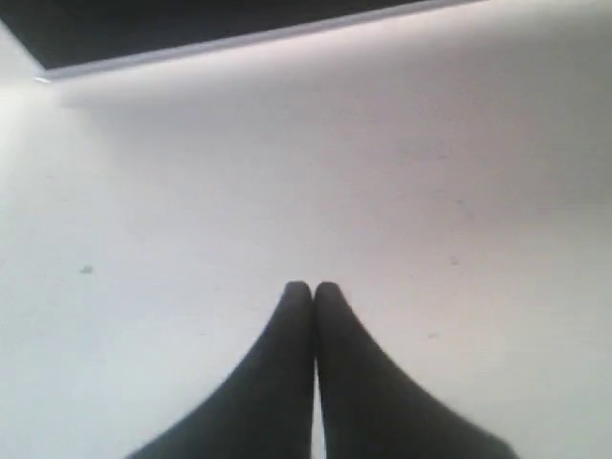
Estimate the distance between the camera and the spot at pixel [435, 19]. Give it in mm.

269

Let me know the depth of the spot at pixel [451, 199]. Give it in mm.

241

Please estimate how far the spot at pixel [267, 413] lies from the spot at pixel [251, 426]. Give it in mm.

4

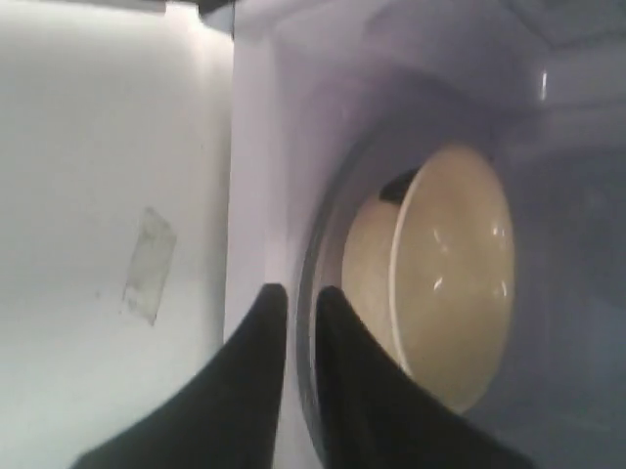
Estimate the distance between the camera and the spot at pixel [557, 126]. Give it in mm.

399

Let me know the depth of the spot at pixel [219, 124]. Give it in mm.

262

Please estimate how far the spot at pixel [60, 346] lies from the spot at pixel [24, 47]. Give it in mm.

122

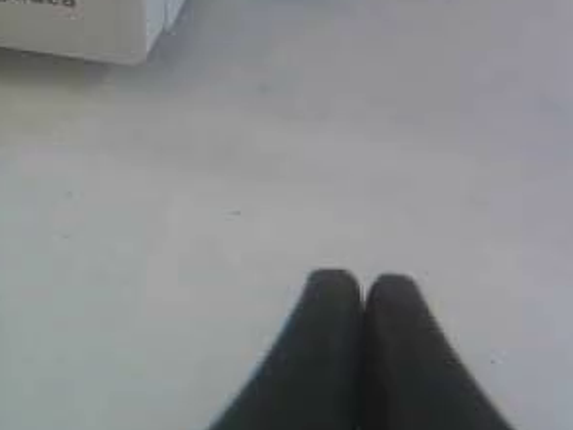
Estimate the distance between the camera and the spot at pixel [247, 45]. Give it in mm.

439

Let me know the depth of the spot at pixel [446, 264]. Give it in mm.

349

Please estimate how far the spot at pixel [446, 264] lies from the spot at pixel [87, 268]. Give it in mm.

126

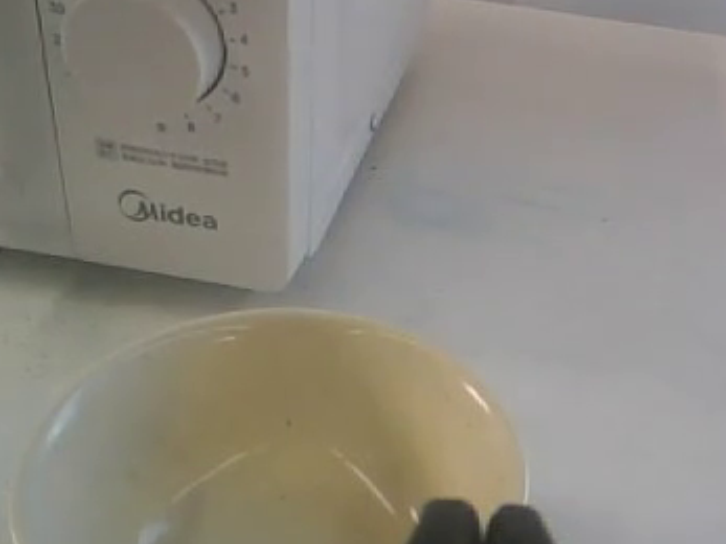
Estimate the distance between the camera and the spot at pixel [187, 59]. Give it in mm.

331

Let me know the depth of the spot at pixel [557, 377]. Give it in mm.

394

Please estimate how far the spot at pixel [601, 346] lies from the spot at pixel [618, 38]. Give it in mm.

328

